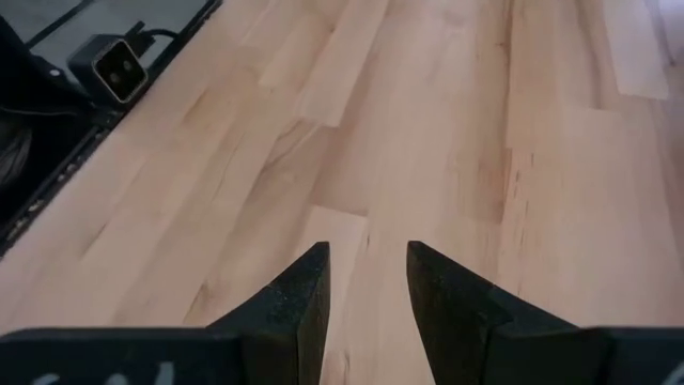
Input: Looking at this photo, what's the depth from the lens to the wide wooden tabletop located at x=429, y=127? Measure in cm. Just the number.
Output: 29.5
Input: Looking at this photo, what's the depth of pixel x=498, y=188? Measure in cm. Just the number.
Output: 25.9
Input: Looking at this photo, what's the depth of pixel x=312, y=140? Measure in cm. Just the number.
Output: 29.3
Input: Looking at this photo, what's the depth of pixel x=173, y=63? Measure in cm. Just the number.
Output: 36.0
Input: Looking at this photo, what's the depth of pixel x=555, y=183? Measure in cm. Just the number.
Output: 26.0
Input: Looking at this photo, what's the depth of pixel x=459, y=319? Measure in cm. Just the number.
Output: 7.1
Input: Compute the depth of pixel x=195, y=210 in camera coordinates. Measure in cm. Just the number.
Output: 26.1
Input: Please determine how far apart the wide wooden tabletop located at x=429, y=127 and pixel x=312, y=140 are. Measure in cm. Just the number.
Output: 10.0
